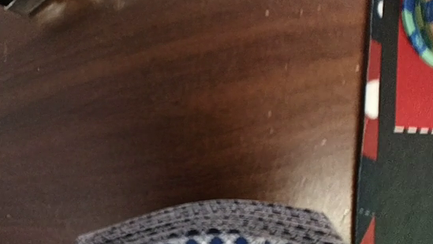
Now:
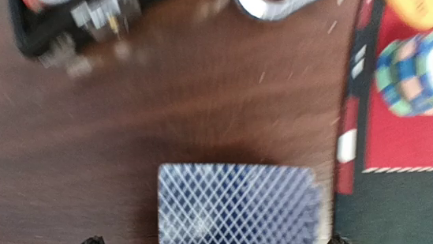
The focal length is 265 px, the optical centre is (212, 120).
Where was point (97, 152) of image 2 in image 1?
[69, 110]
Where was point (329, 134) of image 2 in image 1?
[350, 84]
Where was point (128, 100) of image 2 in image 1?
[105, 46]
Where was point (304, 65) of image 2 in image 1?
[318, 2]
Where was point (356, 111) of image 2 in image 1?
[380, 58]
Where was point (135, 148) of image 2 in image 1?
[112, 103]
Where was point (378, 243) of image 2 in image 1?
[406, 219]
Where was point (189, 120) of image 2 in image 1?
[178, 65]
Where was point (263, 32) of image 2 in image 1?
out of view
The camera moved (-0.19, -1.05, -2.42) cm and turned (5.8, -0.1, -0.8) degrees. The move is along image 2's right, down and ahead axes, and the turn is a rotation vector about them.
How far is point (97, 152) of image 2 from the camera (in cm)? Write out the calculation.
Match in image 1: (69, 110)
Lens distortion: too large to triangulate
Depth by eye ~ 12.2 cm
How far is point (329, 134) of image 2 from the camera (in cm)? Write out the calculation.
Match in image 1: (350, 84)
Lens distortion: too large to triangulate
Depth by eye ~ 11.8 cm
